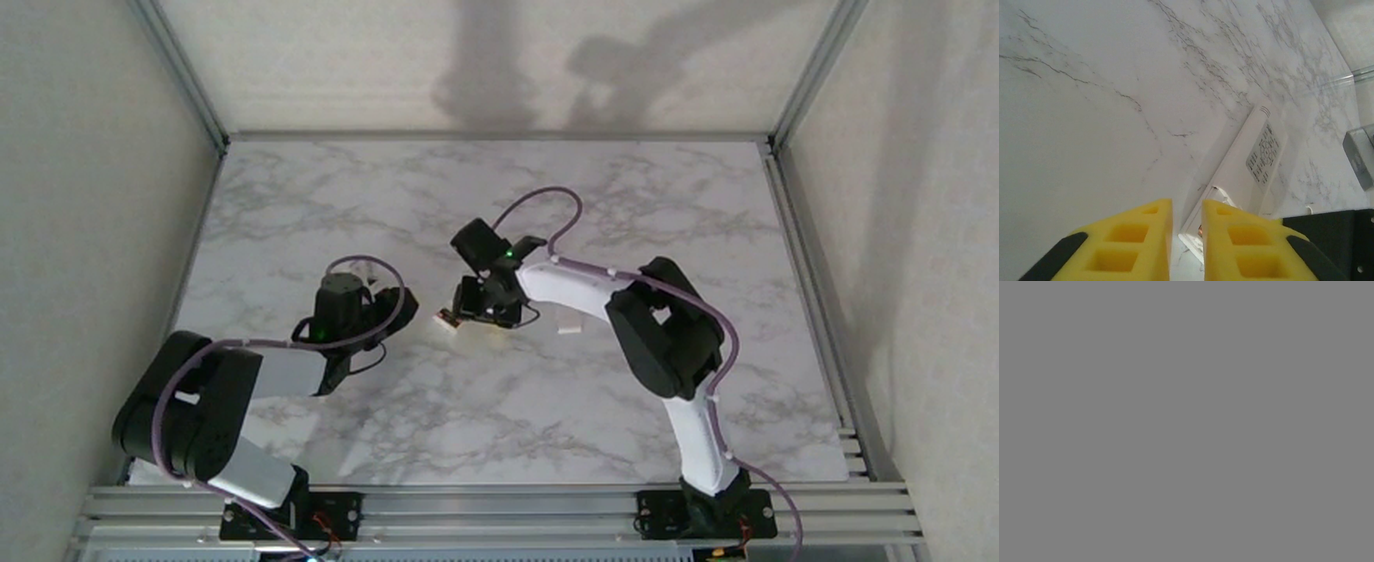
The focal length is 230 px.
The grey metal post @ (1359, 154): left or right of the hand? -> Right.
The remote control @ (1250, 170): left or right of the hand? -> Right.
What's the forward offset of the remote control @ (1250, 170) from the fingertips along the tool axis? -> 7.7 cm.
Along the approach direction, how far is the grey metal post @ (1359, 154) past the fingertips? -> 7.7 cm.
